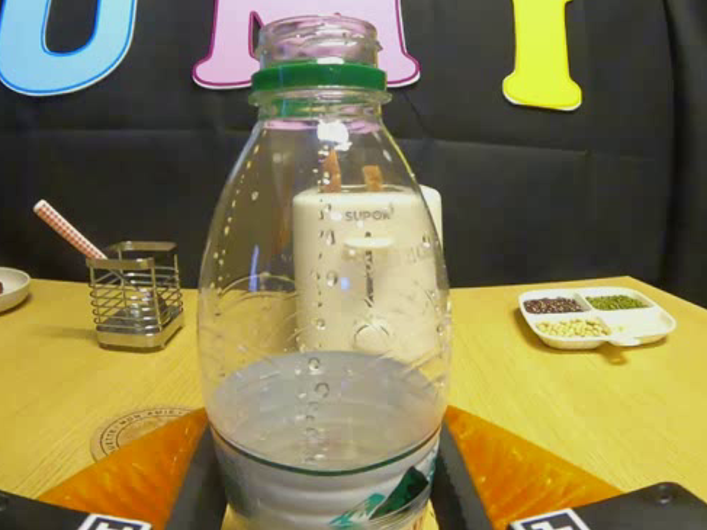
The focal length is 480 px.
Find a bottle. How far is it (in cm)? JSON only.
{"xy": [327, 314], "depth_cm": 9.9}
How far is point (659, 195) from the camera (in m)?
0.725
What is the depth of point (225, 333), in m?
0.106
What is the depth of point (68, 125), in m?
0.674
